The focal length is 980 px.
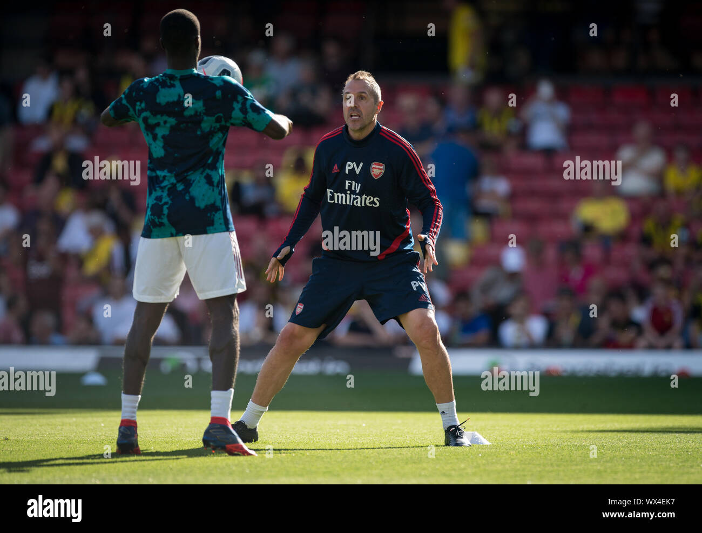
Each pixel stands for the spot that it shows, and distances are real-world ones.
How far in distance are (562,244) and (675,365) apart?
10.2 ft

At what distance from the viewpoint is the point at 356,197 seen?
6.48m

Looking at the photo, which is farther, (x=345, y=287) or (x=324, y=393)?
(x=324, y=393)

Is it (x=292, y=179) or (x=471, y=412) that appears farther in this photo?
(x=292, y=179)

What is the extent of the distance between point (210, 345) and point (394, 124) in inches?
515

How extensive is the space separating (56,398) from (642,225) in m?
10.6

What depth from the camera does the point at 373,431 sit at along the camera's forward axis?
23.8 ft

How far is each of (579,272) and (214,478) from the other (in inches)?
423

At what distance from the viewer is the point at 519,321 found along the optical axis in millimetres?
13773

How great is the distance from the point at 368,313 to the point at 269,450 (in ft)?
26.0

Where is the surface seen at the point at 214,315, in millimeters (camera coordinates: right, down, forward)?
(-829, 296, 5918)

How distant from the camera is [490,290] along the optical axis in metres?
14.5

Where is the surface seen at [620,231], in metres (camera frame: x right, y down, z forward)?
(4.43, -0.58, 16.05)

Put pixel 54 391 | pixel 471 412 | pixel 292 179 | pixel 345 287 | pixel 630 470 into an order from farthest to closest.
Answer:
1. pixel 292 179
2. pixel 54 391
3. pixel 471 412
4. pixel 345 287
5. pixel 630 470

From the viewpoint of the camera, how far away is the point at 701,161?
1758 cm

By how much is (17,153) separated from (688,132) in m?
12.8

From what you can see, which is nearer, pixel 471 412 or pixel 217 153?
pixel 217 153

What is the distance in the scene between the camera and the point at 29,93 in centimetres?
1836

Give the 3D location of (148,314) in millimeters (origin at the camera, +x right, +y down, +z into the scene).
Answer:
(-1232, 290, 5941)

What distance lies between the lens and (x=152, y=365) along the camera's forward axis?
13547 millimetres

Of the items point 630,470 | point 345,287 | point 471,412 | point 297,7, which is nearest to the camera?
point 630,470

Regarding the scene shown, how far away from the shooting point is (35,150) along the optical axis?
18625 millimetres

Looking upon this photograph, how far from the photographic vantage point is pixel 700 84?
1883cm
